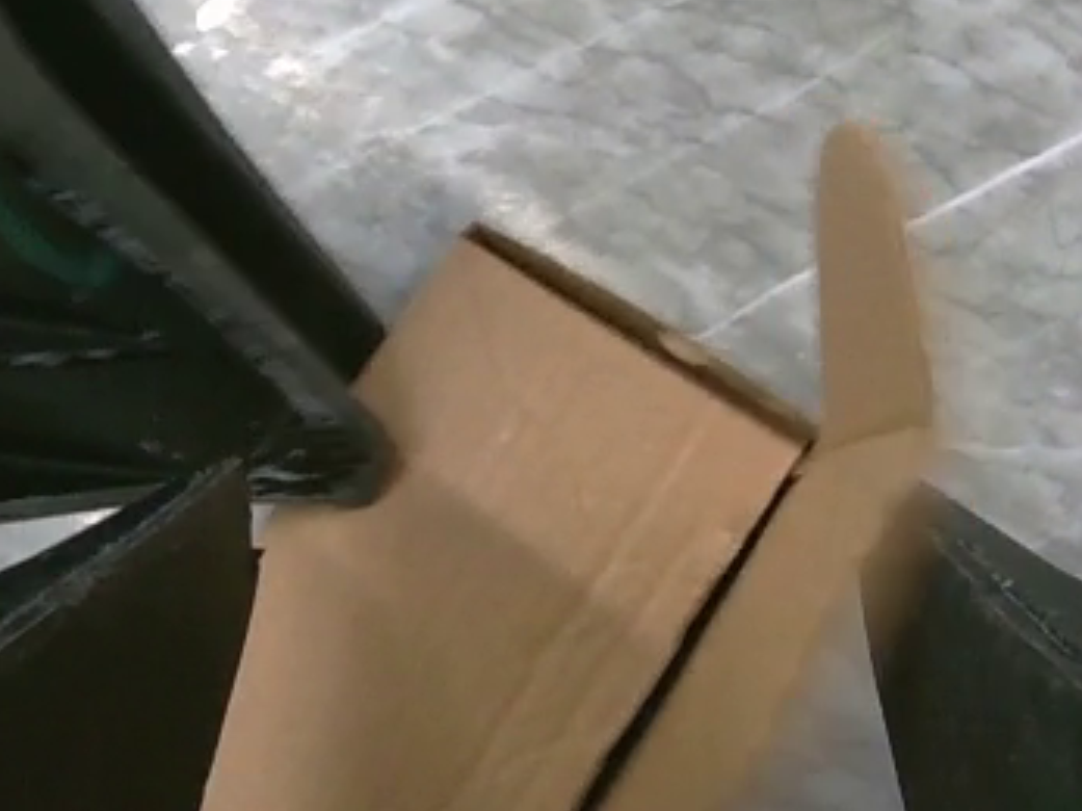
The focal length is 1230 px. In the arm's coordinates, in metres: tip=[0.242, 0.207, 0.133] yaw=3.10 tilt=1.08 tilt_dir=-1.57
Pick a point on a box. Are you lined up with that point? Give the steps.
Box: pixel (519, 675)
Where the gripper would land, going straight down: (568, 507)
Error right in the image ≈ -0.006 m
Error up in the image ≈ -0.022 m
Image right, in the arm's axes = (cos(yaw), sin(yaw)) = (cos(3.10), sin(3.10)) = (-0.999, 0.042)
Image up, in the arm's axes = (-sin(yaw), cos(yaw)) = (-0.042, -0.999)
Move = error right × image right + error up × image up = -0.006 × (-0.999, 0.042) + (-0.022) × (-0.042, -0.999) = (0.007, 0.022) m
Goal = tip + move = (0.242, 0.207) + (0.007, 0.022) = (0.249, 0.229) m
Distance to move = √(0.007² + 0.022²) = 0.023 m
Lined up (within 0.02 m)? 0.023 ≥ 0.02, so no
